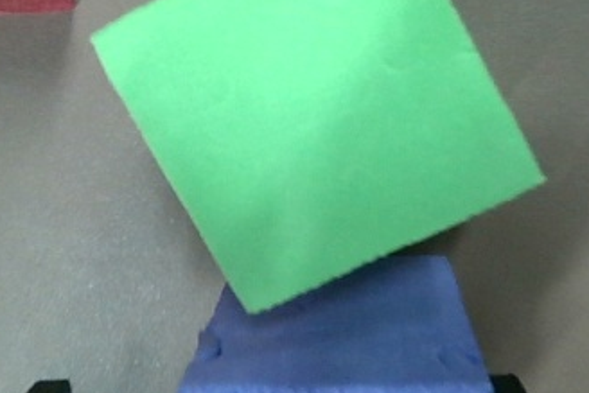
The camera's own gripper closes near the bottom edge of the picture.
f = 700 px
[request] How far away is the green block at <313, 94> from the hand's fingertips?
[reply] Around 8.0 centimeters, I'd say.
